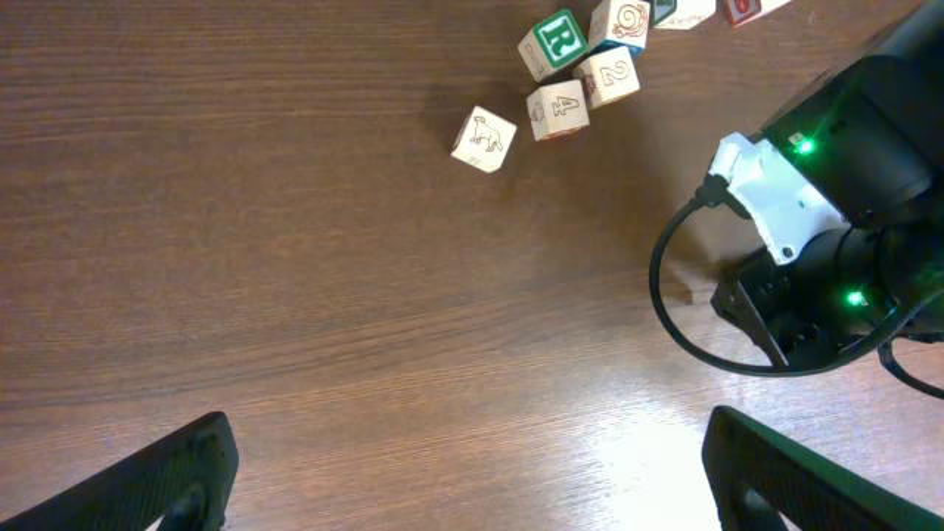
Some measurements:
**Question:** Robot self-check: advance 12cm in gripper direction; still short of the plain pale cube at (x=487, y=133)? Yes or no?
**Answer:** Yes.

**Question:** To line the hand up with the block at (x=552, y=46), how far left or right, and how far up or down? Round it. Reply in plain English.
**Answer:** Needs 5cm right and 6cm up to point at the block at (x=552, y=46).

**Question:** What distance along the pointing axis separates the jaws from the block at (x=552, y=46)? Round it. Reply in plain English.
**Answer:** The block at (x=552, y=46): 27cm.

**Question:** lateral delta fingertips to the plain pale cube at (x=487, y=133)
Round it. Reply in plain English.
**Answer:** Probably 1cm right.

